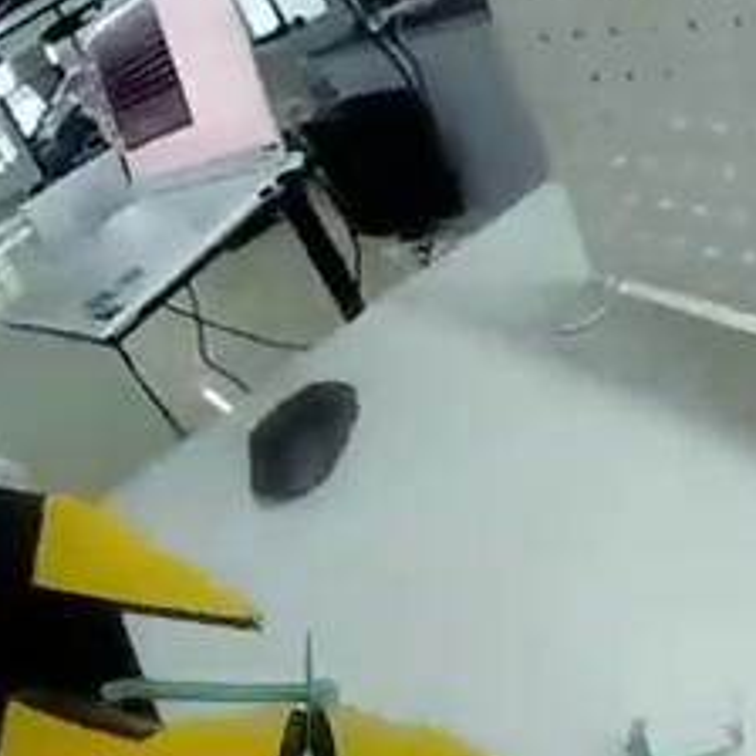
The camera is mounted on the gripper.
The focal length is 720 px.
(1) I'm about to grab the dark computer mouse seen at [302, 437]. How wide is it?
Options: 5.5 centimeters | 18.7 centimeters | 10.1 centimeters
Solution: 5.5 centimeters
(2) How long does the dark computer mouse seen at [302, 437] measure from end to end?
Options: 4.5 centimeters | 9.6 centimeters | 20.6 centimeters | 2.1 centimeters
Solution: 9.6 centimeters
